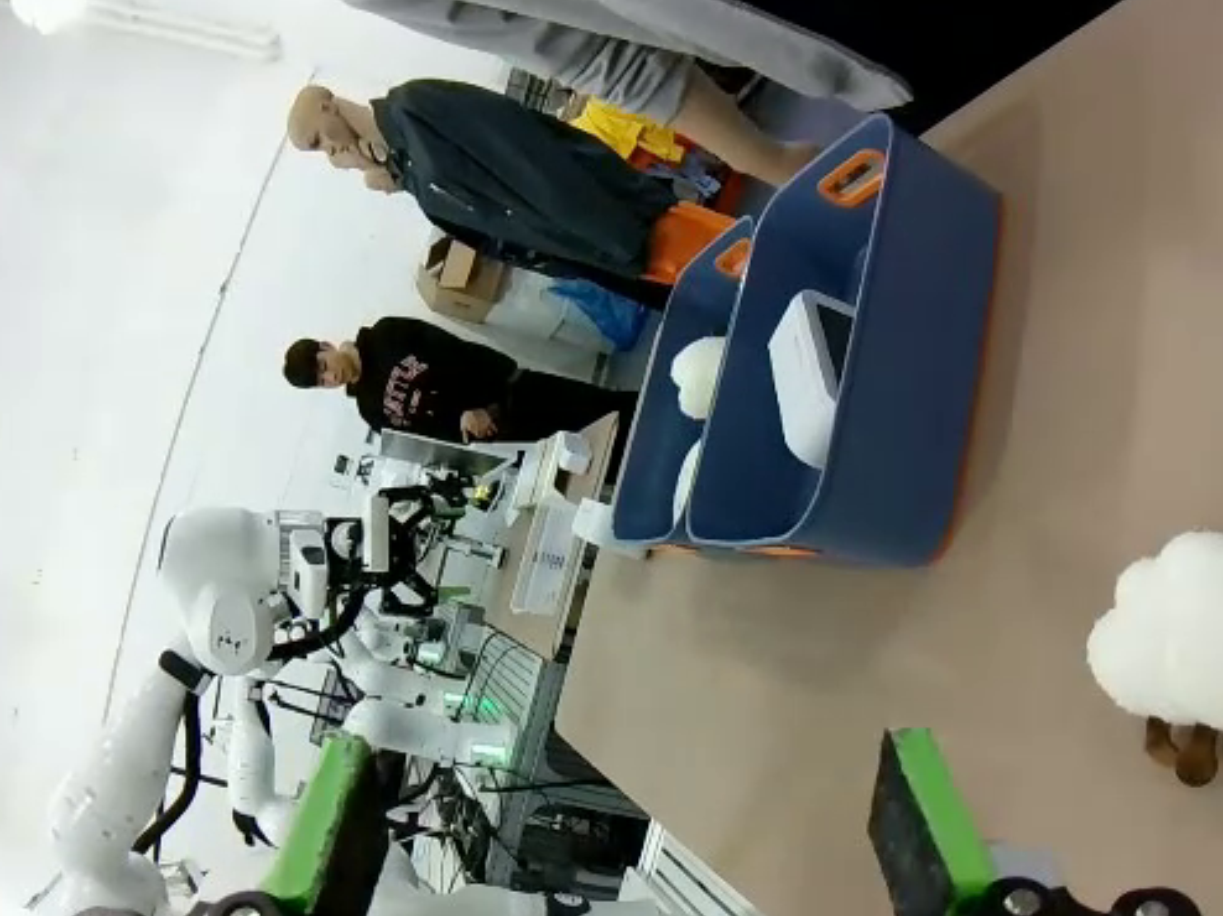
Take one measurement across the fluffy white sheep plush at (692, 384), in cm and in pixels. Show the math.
Physical size ≈ 6.4 cm
Endpoints: (686, 415), (701, 340)
Size in the image = √((701 − 686)² + (415 − 340)²) = 76 px
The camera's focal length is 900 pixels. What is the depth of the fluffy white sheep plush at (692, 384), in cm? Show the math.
Depth = focal length × physical size ÷ size in the image = 900 × 6.4 ÷ 76 = 75.8 cm
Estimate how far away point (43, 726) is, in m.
3.530
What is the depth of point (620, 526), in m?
0.832
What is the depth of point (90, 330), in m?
3.689
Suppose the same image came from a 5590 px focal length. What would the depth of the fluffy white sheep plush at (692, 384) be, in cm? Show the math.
Depth = focal length × physical size ÷ size in the image = 5590 × 6.4 ÷ 76 = 470.7 cm
